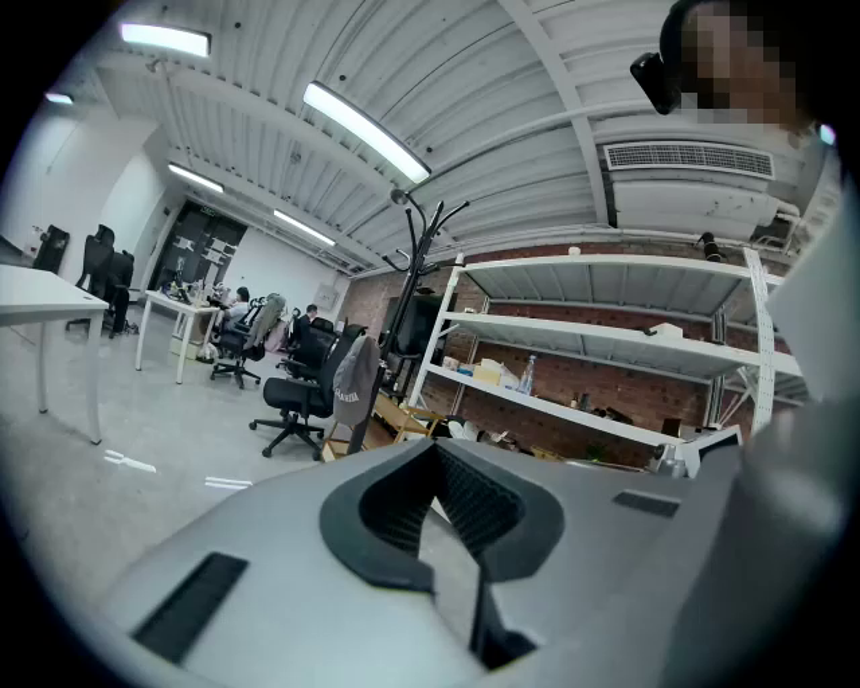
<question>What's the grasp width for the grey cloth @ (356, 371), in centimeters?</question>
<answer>The true width of the grey cloth @ (356, 371) is 11.4 cm.</answer>
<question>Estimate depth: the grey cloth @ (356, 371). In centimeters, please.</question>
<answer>From the viewpoint of this photo, the grey cloth @ (356, 371) is 57.9 cm away.</answer>
